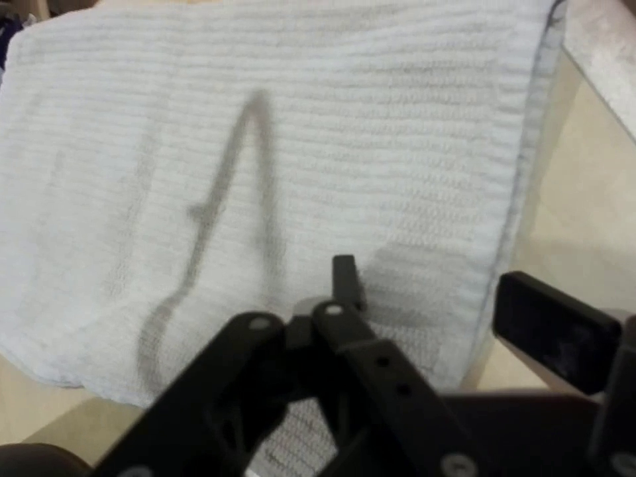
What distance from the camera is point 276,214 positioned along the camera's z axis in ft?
0.685

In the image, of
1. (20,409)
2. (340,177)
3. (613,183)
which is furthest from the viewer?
(20,409)

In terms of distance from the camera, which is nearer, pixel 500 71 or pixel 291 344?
pixel 291 344

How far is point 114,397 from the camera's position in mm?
232

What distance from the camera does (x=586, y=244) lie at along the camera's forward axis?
14.9cm

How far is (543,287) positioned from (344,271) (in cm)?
5.9

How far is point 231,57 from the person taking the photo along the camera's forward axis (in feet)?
0.797

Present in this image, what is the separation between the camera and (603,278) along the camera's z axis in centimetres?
14.5

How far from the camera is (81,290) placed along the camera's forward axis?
26.9 centimetres

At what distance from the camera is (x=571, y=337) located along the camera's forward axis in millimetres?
104

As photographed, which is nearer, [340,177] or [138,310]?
[340,177]

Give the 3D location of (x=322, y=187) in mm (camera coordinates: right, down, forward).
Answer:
(2, -21, 199)

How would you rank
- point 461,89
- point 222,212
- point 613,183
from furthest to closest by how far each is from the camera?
point 222,212 → point 461,89 → point 613,183

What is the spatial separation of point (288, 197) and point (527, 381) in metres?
0.115

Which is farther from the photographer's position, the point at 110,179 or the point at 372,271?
the point at 110,179

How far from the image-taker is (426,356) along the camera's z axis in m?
0.164

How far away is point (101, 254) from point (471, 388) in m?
0.202

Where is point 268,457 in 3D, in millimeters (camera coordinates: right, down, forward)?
(-19, 86, 191)

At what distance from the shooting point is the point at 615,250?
145 mm

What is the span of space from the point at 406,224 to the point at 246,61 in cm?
12.1

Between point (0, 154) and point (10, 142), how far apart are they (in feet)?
0.038

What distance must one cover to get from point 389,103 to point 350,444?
0.139 meters

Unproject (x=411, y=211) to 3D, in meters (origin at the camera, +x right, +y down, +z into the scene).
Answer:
(0.034, -0.010, 0.174)
